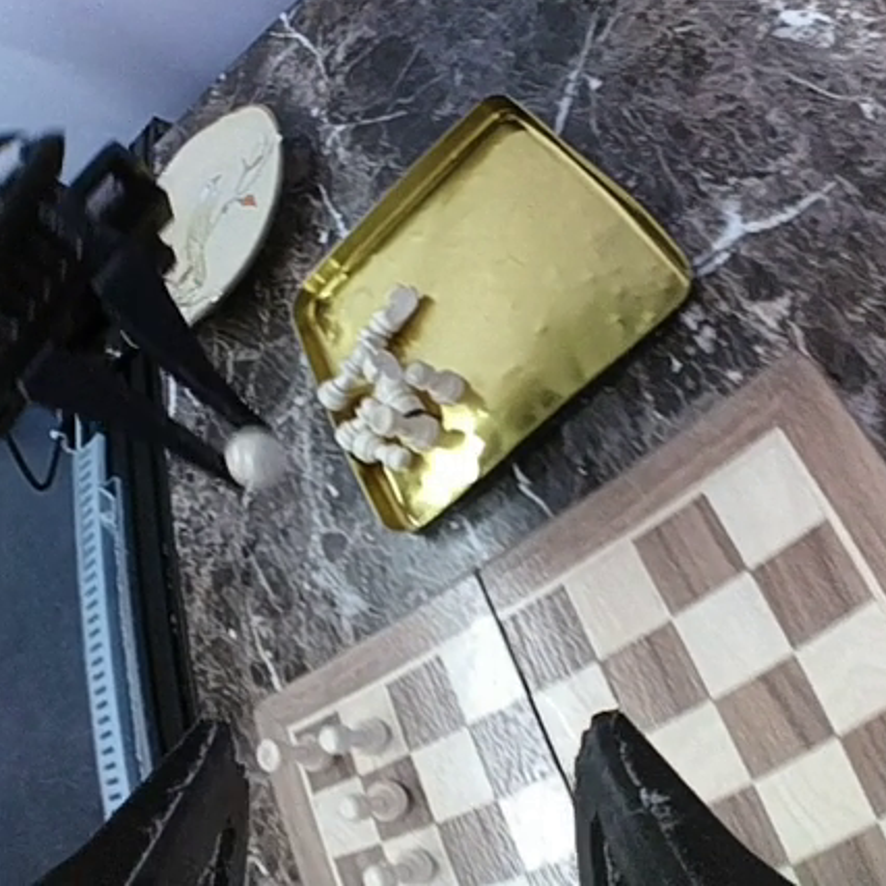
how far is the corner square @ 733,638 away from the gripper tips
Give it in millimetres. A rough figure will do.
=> 148 mm
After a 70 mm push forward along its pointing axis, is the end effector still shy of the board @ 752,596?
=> yes
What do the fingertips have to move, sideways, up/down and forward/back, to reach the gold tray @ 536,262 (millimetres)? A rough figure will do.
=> right: 58 mm, up: 1 mm and forward: 254 mm
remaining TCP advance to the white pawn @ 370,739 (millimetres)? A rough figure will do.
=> 112 mm
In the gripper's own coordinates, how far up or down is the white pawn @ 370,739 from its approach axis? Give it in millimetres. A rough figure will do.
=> down: 150 mm
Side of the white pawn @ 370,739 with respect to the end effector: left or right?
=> left
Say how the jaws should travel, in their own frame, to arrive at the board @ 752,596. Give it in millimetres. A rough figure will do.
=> right: 107 mm, down: 57 mm and forward: 91 mm
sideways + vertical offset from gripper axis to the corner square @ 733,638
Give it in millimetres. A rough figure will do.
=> right: 101 mm and down: 69 mm
